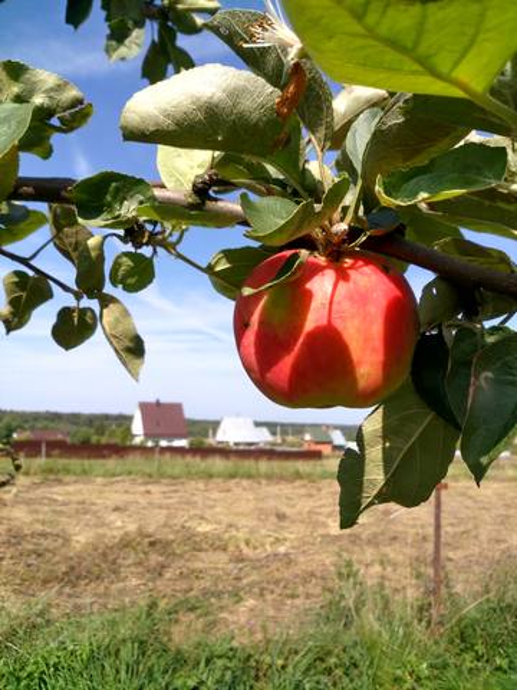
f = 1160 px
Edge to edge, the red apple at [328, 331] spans 2.9in.
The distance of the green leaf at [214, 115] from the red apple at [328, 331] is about 3.9in.
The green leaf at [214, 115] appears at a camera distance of 18.4in.
